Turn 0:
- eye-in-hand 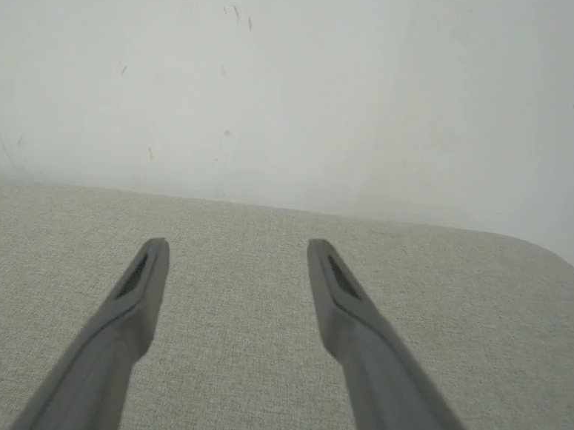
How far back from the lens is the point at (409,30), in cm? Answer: 49.6 cm
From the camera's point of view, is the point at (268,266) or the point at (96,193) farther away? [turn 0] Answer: the point at (96,193)
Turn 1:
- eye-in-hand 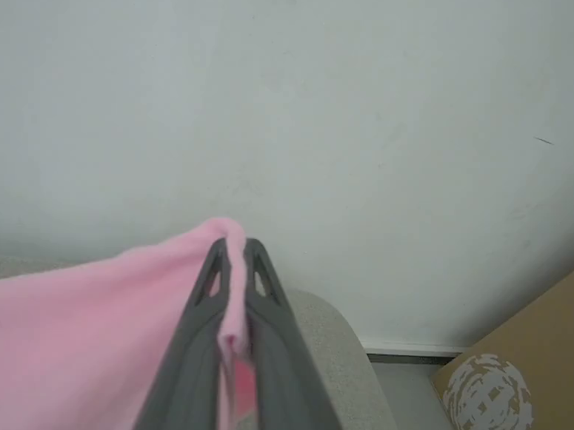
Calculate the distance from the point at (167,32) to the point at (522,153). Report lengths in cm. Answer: 49.6 cm
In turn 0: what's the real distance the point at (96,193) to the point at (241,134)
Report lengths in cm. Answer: 23.3 cm
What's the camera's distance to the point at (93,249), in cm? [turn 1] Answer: 49.2 cm
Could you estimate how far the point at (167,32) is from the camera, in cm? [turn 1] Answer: 35.0 cm
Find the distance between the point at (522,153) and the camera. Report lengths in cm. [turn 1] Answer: 55.1 cm
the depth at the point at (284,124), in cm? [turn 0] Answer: 56.1 cm
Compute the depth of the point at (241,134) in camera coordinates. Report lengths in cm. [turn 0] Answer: 56.9 cm
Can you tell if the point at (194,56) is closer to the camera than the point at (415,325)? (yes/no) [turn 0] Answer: no
